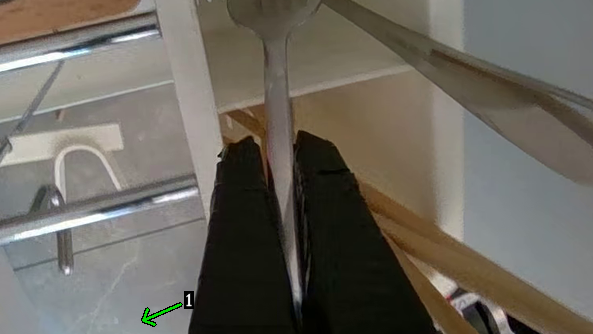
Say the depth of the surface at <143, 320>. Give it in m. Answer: 0.855 m
